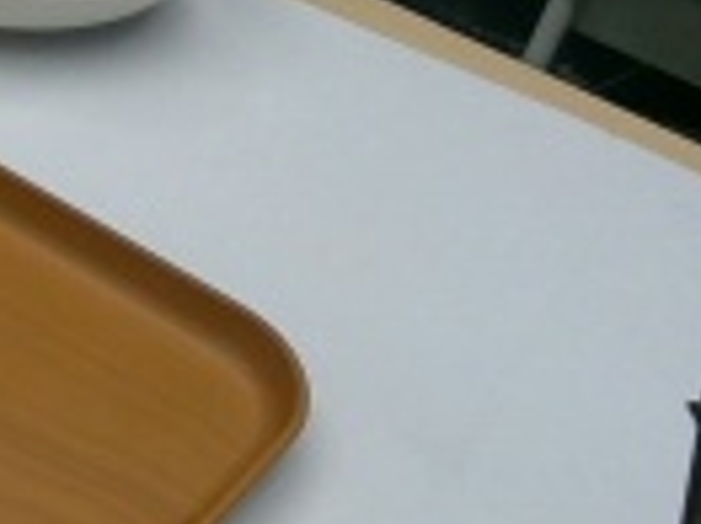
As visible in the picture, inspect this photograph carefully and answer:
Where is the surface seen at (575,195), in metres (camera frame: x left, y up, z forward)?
(-0.080, 0.023, 0.455)

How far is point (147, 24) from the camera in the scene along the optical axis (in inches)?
18.22

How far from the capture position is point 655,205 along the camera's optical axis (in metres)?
0.467

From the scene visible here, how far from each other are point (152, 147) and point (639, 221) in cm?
18.2

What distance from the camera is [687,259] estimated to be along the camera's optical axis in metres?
0.441

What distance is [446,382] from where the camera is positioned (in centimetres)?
33.4

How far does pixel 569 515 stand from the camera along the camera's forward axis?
305 mm

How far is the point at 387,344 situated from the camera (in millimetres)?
339

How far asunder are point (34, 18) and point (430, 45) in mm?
234

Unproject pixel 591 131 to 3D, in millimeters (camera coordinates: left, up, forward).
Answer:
(-95, 52, 509)

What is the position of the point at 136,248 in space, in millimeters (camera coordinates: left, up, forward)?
(58, 4, 313)

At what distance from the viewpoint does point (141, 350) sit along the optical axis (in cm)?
29.7

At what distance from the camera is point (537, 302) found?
15.19 inches

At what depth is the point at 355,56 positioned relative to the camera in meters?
0.497

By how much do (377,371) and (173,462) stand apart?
78 mm
